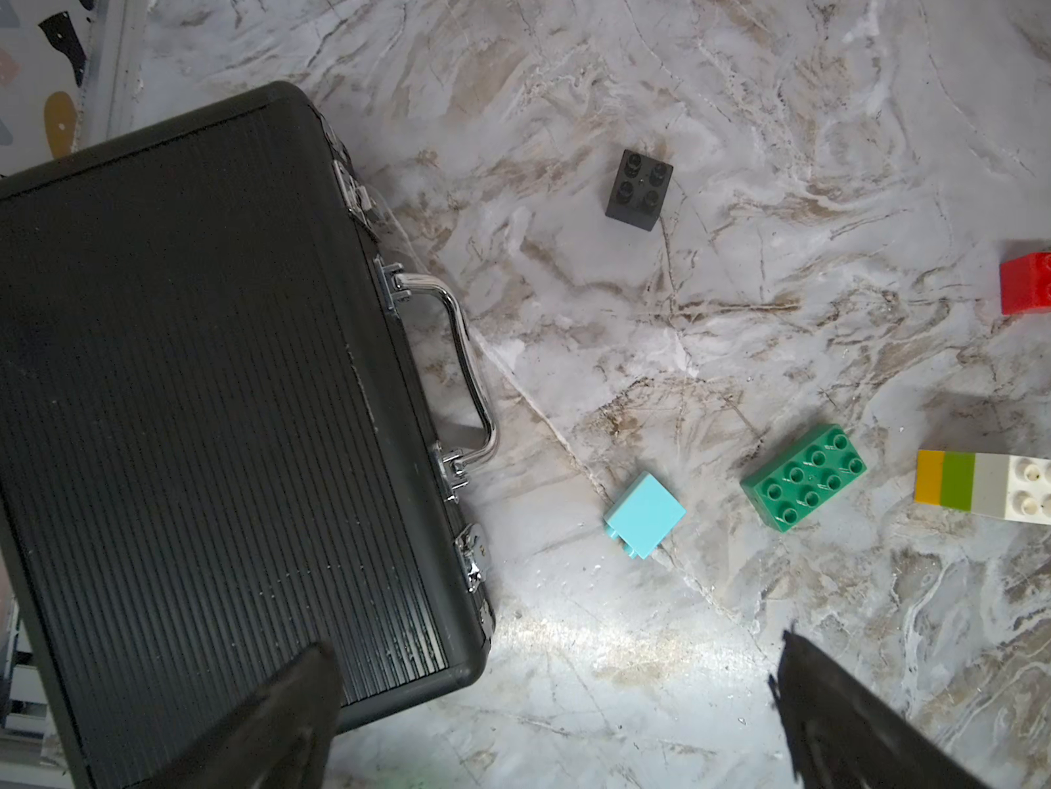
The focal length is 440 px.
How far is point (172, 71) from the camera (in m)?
0.28
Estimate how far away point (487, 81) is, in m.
0.28
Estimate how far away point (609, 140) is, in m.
0.29
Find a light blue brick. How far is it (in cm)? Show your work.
Position in the image: (644, 513)
Edges: (621, 540), (667, 490)
Span in the image = sqrt((667 - 621)^2 + (540 - 490)^2) = 68 px
Real span: about 3.9 cm
Distance = focal length * real span / span in the image = 440 * 3.9 / 68 = 25.2 cm
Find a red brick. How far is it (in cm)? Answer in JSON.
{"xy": [1043, 281], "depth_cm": 27.2}
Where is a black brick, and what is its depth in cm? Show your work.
Position in the image: (639, 189)
Edges: (613, 182), (664, 198)
Span in the image = sqrt((664 - 613)^2 + (198 - 182)^2) = 53 px
Real span: about 3.2 cm
Distance = focal length * real span / span in the image = 440 * 3.2 / 53 = 26.6 cm
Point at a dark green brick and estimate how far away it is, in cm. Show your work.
Position in the image: (805, 475)
Edges: (757, 511), (851, 442)
Span in the image = sqrt((851 - 757)^2 + (511 - 442)^2) = 117 px
Real span: about 6.8 cm
Distance = focal length * real span / span in the image = 440 * 6.8 / 117 = 25.6 cm
